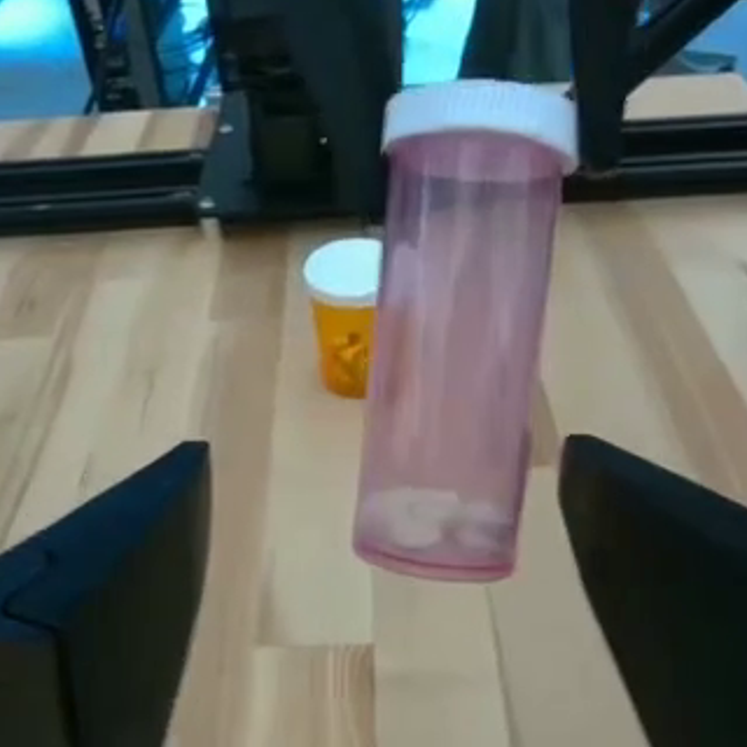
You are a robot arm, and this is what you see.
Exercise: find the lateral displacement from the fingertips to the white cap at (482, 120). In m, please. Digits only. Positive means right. 0.010
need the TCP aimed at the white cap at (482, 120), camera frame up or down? up
